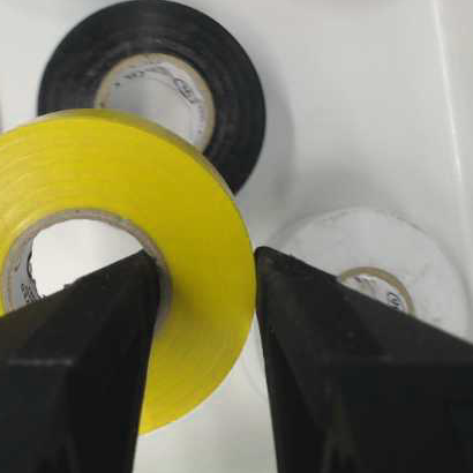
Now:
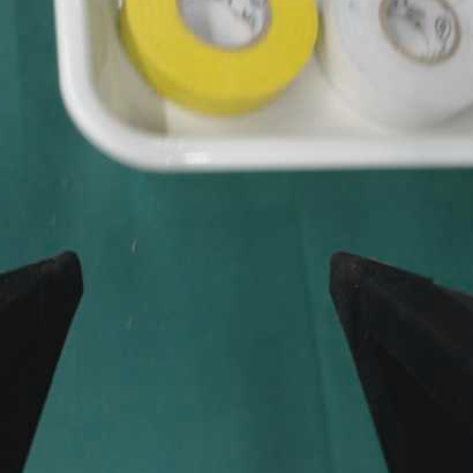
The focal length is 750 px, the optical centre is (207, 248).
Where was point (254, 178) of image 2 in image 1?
out of view
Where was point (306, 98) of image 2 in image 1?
[229, 419]
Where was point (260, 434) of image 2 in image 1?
out of view
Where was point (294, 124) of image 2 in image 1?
[215, 456]
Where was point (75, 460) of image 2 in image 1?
out of view
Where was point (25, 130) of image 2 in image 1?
out of view
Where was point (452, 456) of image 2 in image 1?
on the gripper
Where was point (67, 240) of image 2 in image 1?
out of view
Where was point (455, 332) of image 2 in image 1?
on the gripper
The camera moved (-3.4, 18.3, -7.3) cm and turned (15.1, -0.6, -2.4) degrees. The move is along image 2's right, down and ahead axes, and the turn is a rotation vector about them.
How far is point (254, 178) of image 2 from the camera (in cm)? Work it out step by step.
Same point in image 1: out of view, so can't triangulate
Depth: about 28.8 cm
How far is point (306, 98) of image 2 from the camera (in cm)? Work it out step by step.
Same point in image 1: (229, 419)
Lens distortion: small
With the camera's turn undone = (229, 419) rotated by (-15.1, 0.6, 2.4) degrees = (227, 647)
Disparity in y = 647 - 98 = 549 px
Pixels from centre = 647 - 248 = 399 px
Depth = (focal length * move down - pixels from centre * move ahead) / disparity = (750 * 18.3 - 399 * (-7.3)) / 549 = (13725 - (-2912.7)) / 549 = 16637.7 / 549 = 30.3 cm
